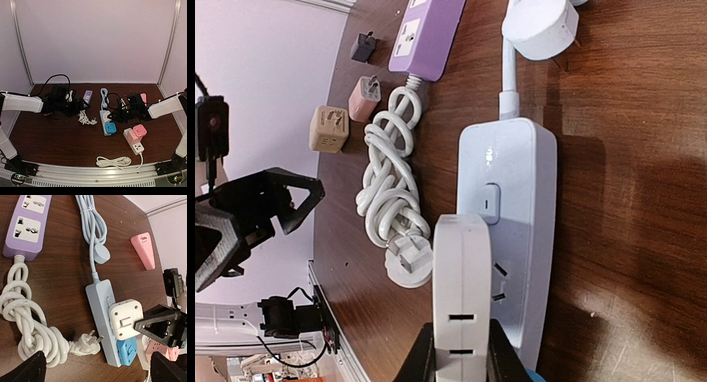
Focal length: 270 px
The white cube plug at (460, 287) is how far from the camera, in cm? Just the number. 7.5
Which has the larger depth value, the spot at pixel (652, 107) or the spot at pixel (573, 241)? spot at pixel (573, 241)
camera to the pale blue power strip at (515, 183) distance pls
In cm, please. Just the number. 11.1
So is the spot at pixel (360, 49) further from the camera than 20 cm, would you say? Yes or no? Yes.
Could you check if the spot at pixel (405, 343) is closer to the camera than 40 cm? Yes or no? Yes.
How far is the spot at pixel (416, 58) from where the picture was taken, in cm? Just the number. 19.4
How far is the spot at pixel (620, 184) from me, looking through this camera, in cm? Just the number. 10.4
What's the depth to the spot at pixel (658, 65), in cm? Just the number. 8.8
